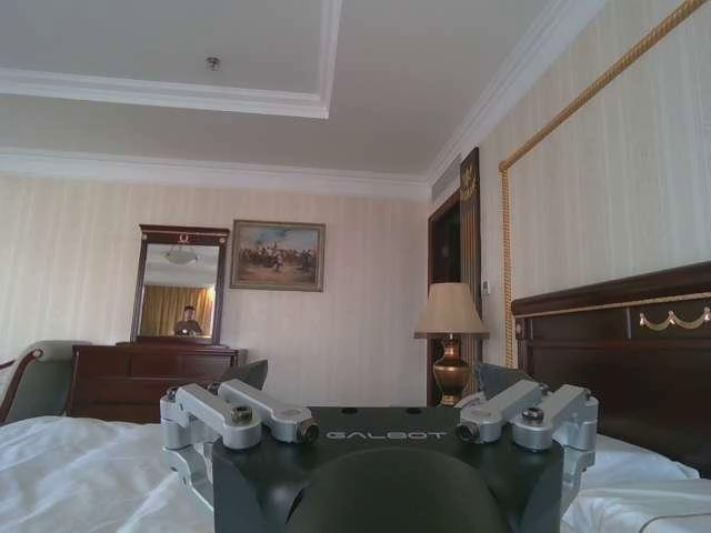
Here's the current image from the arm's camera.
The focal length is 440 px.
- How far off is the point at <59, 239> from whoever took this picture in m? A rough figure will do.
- 3.6 metres
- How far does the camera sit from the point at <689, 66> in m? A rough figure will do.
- 1.3 metres
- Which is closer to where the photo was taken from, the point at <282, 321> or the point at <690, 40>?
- the point at <690, 40>
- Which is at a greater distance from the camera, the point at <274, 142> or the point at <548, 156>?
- the point at <274, 142>
